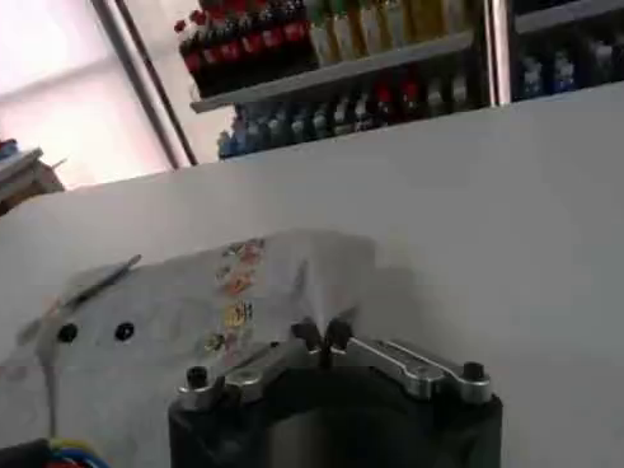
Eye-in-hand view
how far away is the surface at (x=357, y=139) from the camera in this shot
Answer:
The depth of the surface at (x=357, y=139) is 526 millimeters.
how far away is the surface at (x=622, y=111) from the camera in this shot
Answer:
The depth of the surface at (x=622, y=111) is 391 millimeters.
how far away is the surface at (x=376, y=321) from the camera in this shot
Answer:
The depth of the surface at (x=376, y=321) is 262 millimeters.
how far away is the surface at (x=580, y=34) from the camera in this shot
Answer:
The depth of the surface at (x=580, y=34) is 1165 millimeters.
how far away is the surface at (x=38, y=122) from the camera in this shot
Answer:
The depth of the surface at (x=38, y=122) is 2441 millimeters.
how far away is the surface at (x=116, y=50) from the camera in this shot
Answer:
The depth of the surface at (x=116, y=50) is 2028 millimeters.
How far is the surface at (x=67, y=48) from where the picture was taken?
Answer:
The image puts the surface at (x=67, y=48) at a depth of 2131 millimeters.
